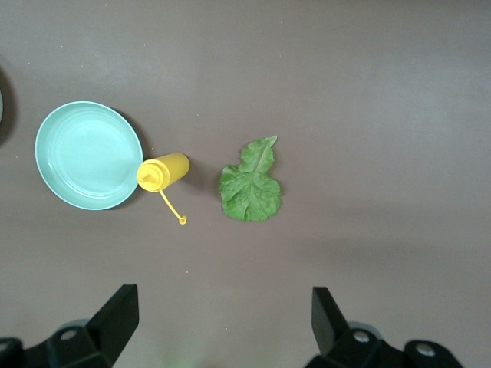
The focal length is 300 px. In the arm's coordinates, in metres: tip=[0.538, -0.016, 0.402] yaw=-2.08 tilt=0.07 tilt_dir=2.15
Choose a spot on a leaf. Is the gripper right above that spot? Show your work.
Leaf: at (249, 192)
Going straight down, the gripper lands at: (246, 180)
Error right in the picture ~ 0.006 m
Error up in the picture ~ -0.024 m
Picture right, in the arm's axes = (cos(yaw), sin(yaw)) = (cos(-2.08), sin(-2.08)) = (-0.487, -0.873)
Picture up, in the arm's axes = (-sin(yaw), cos(yaw)) = (0.873, -0.487)
Move = error right * picture right + error up * picture up = 0.006 * (-0.487, -0.873) + (-0.024) * (0.873, -0.487) = (-0.024, 0.006) m
New position = tip + move = (0.538, -0.016) + (-0.024, 0.006) = (0.514, -0.010) m
Length of the move = sqrt((-0.024)**2 + 0.006**2) = 0.025 m
Lined up (within 0.02 m)? 0.025 >= 0.02, so no
